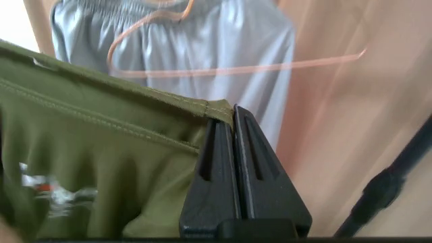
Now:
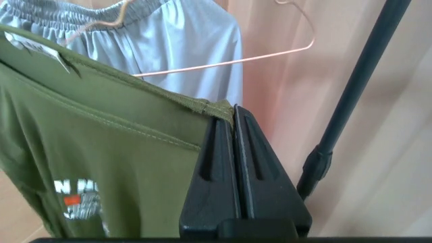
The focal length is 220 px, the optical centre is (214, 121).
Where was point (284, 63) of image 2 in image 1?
[331, 76]
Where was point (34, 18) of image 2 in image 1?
[97, 8]
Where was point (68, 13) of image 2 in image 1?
[129, 4]
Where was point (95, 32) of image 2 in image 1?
[152, 27]
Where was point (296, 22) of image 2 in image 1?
[353, 34]
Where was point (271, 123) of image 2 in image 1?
[309, 139]
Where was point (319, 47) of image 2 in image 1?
[376, 62]
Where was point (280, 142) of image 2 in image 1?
[316, 160]
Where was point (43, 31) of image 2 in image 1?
[103, 21]
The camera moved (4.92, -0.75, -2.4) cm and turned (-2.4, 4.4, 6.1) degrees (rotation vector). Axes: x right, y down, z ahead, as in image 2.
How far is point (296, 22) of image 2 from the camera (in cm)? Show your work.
In image 1: (353, 34)
Lens distortion: small
Without the rotation = (353, 34) rotated by (2.4, -4.4, -6.1) degrees = (323, 14)
Shift in x = 323 - 296 = 27 px
Pixels from centre = 323 - 214 = 109 px
Depth = (focal length · move right - pixels from centre · move ahead) / shift = (220 · 4.92 - 109 · (-2.4)) / 27 = (1082.4 - (-261.6)) / 27 = 1344 / 27 = 49.8 cm
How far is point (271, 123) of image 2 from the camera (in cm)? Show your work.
In image 1: (309, 139)
Lens distortion: small
Without the rotation = (309, 139) rotated by (2.4, -4.4, -6.1) degrees = (290, 120)
Shift in x = 290 - 271 = 19 px
Pixels from centre = 290 - 214 = 76 px
Depth = (focal length · move right - pixels from centre · move ahead) / shift = (220 · 4.92 - 76 · (-2.4)) / 19 = (1082.4 - (-182.4)) / 19 = 1264.8 / 19 = 66.6 cm
